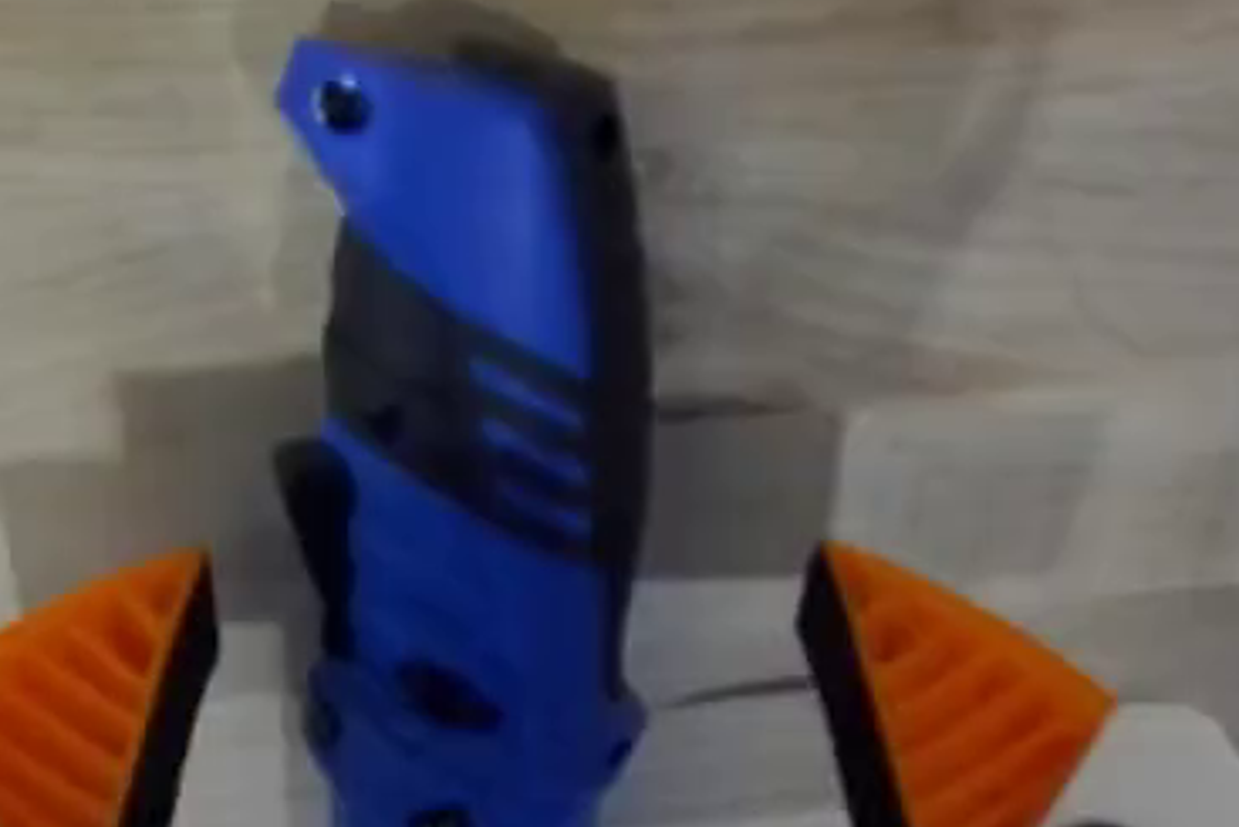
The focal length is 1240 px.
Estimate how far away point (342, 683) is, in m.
0.19
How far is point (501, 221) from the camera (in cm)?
15.4
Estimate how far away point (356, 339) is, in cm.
16.6
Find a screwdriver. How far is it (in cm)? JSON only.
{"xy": [474, 352], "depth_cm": 16.2}
